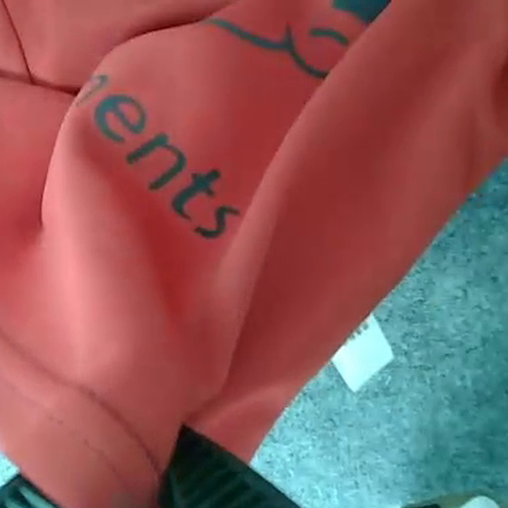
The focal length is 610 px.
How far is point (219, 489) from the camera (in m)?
0.105
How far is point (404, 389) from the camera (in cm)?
20.7
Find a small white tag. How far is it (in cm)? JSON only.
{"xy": [362, 355], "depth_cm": 20.8}
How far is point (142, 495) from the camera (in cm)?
11.0
